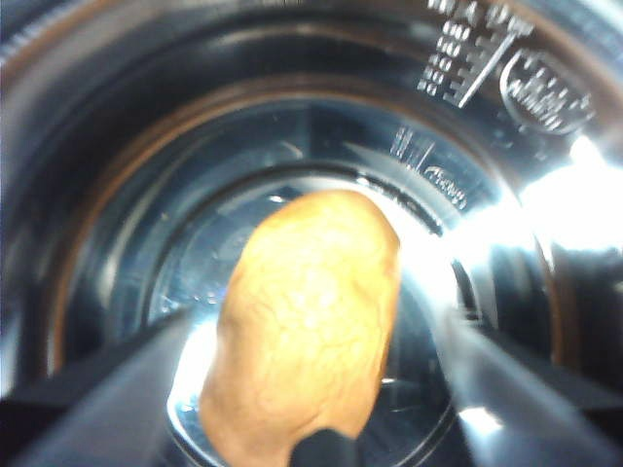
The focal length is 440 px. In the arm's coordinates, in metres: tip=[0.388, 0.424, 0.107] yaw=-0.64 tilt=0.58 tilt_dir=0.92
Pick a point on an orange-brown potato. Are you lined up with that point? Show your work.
Orange-brown potato: pixel (311, 302)
Spot straight below the gripper: (318, 316)
Offset right in the picture ≈ -0.003 m
Offset up in the picture ≈ 0.002 m
Picture right, in the arm's axes = (cos(yaw), sin(yaw)) = (cos(-0.64), sin(-0.64)) = (0.802, -0.597)
Picture up, in the arm's axes = (-sin(yaw), cos(yaw)) = (0.597, 0.802)
Move = offset right × picture right + offset up × picture up = -0.003 × (0.802, -0.597) + 0.002 × (0.597, 0.802) = (-0.001, 0.003) m
New position = tip + move = (0.388, 0.424) + (-0.001, 0.003) = (0.387, 0.427) m
Length of the move = √((-0.001)² + 0.003²) = 0.003 m
Lined up (within 0.02 m)? 0.003 < 0.02, so yes
